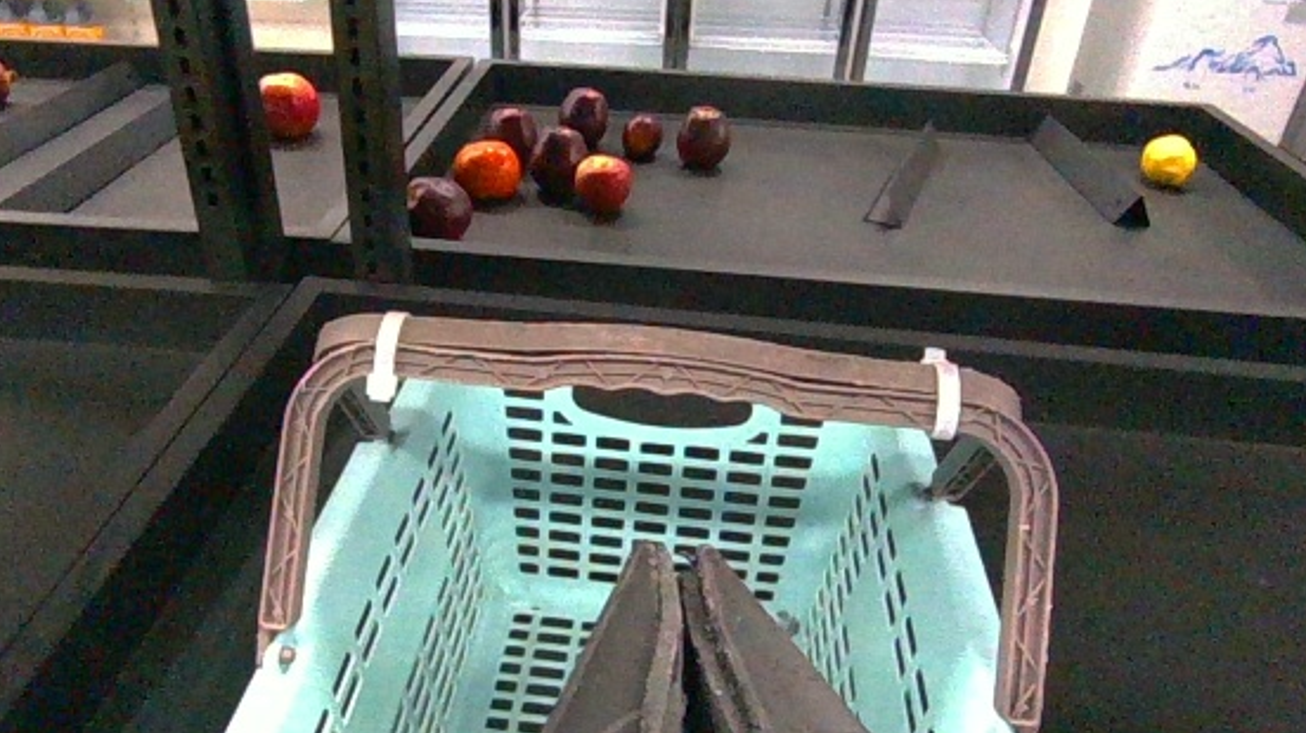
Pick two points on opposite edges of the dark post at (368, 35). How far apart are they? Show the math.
Real span: about 5.1 cm
Edge pixels: (333, 38), (395, 33)
Span in pixels = sqrt((395 - 333)^2 + (38 - 33)^2) = 62 px
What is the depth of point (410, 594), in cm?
48.2
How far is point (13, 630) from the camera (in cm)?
52.2
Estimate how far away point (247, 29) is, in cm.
83.9
